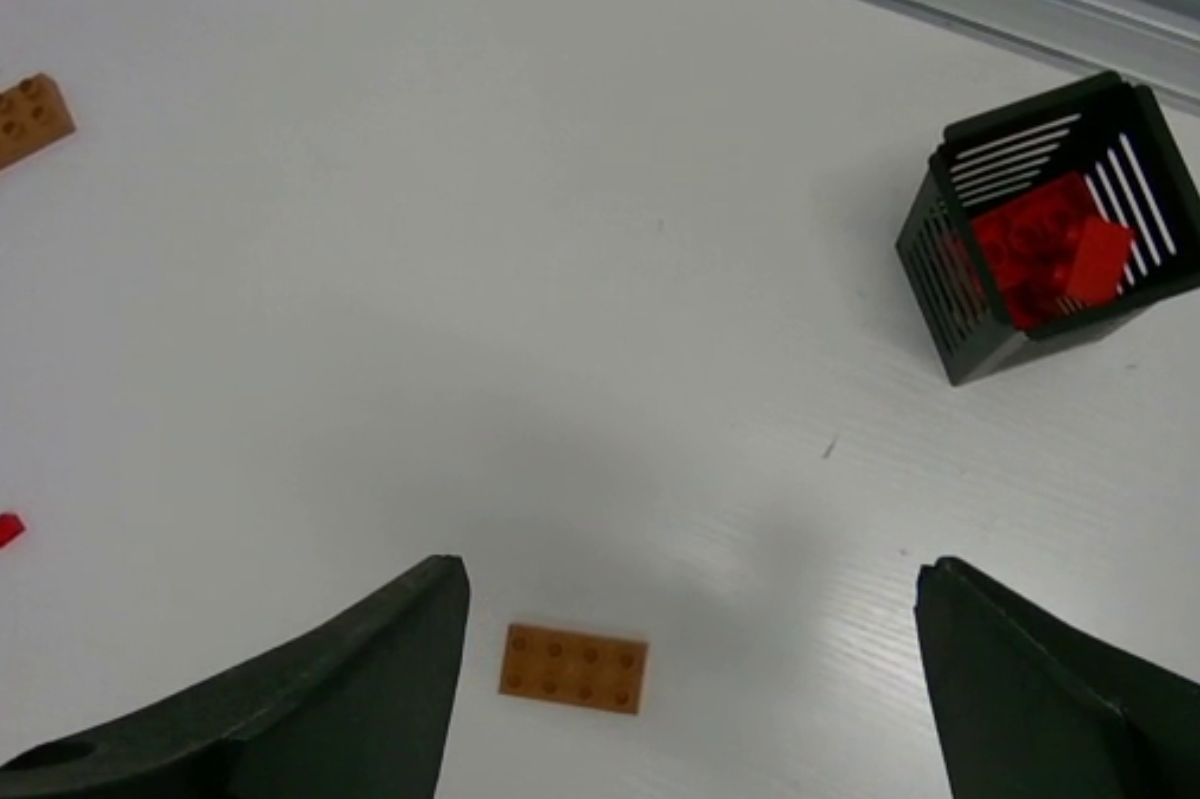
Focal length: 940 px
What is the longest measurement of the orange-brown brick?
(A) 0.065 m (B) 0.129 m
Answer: A
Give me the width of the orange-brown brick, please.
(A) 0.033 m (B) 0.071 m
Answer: A
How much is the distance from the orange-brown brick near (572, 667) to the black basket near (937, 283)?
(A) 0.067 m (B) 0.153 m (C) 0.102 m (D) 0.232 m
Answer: D
